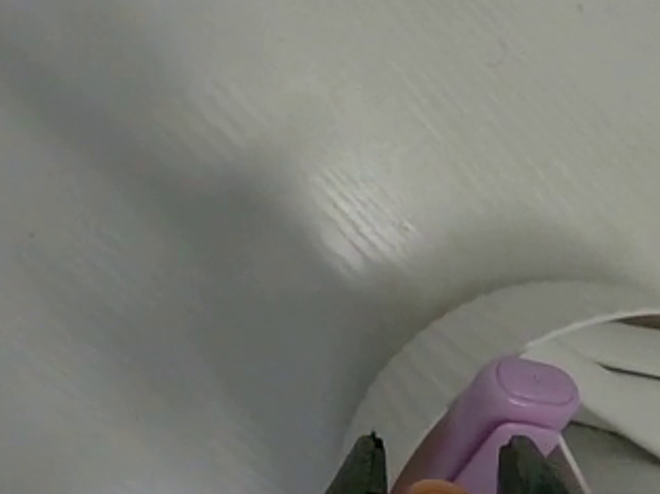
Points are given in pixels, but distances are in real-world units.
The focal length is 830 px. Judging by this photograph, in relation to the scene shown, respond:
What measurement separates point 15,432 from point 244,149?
114 millimetres

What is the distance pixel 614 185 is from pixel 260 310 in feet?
0.422

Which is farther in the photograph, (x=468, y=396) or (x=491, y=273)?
(x=491, y=273)

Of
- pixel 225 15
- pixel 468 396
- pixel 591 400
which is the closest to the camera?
pixel 468 396

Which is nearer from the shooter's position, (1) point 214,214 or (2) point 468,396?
(2) point 468,396

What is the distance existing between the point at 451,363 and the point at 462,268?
6.0cm

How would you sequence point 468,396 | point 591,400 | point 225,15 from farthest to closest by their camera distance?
point 225,15
point 591,400
point 468,396

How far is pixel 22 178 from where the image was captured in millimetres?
266

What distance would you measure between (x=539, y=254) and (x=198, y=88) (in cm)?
12.3

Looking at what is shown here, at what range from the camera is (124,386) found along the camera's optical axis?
27.2 cm

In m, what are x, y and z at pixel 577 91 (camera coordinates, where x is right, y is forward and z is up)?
(0.084, 0.277, 0.053)

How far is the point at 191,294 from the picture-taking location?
10.71 inches

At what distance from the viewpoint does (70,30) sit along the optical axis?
0.264 metres

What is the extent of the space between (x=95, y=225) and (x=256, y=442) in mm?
86

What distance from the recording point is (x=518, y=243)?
0.280m

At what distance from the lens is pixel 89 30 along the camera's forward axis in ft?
0.867

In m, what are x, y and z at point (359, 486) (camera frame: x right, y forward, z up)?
(0.004, 0.116, -0.034)

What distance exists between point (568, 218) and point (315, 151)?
89 millimetres

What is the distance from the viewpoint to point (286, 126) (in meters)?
0.271

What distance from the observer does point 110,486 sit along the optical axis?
10.81 inches

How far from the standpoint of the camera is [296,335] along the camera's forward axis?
276 millimetres

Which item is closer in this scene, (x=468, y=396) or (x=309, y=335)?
(x=468, y=396)

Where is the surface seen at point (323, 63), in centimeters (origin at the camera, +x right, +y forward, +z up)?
(-0.1, 27.0, 5.7)
